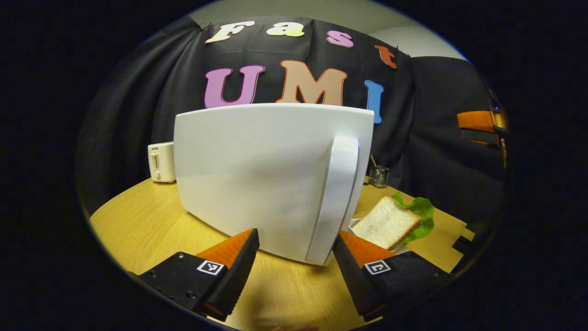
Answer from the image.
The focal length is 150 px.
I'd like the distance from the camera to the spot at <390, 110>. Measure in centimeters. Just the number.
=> 65.8
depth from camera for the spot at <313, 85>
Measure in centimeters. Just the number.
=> 56.3
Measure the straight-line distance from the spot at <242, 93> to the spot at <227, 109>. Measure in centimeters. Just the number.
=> 53.1
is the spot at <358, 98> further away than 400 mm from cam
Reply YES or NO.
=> YES
